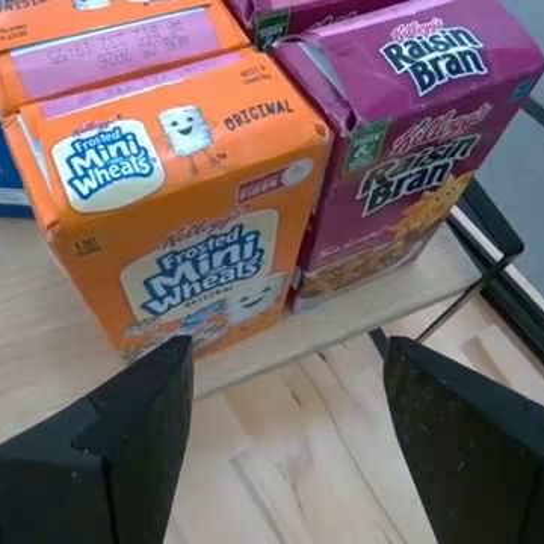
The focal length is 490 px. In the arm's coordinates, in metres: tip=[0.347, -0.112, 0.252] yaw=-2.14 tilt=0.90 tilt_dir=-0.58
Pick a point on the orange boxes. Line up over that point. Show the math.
Orange boxes: at (165, 197)
Where the gripper would land: (254, 501)
Offset right in the picture ≈ -0.031 m
Offset up in the picture ≈ 0.035 m
Picture right, in the arm's axes = (cos(yaw), sin(yaw)) = (cos(-2.14), sin(-2.14)) = (-0.539, -0.842)
Picture up, in the arm's axes = (-sin(yaw), cos(yaw)) = (0.842, -0.539)
Move = offset right × picture right + offset up × picture up = -0.031 × (-0.539, -0.842) + 0.035 × (0.842, -0.539) = (0.046, 0.007) m
Target = tip + move = (0.347, -0.112) + (0.046, 0.007) = (0.393, -0.105) m
Length of the move = √(0.046² + 0.007²) = 0.047 m
Lined up before the move (within 0.02 m)? 0.047 ≥ 0.02, so no
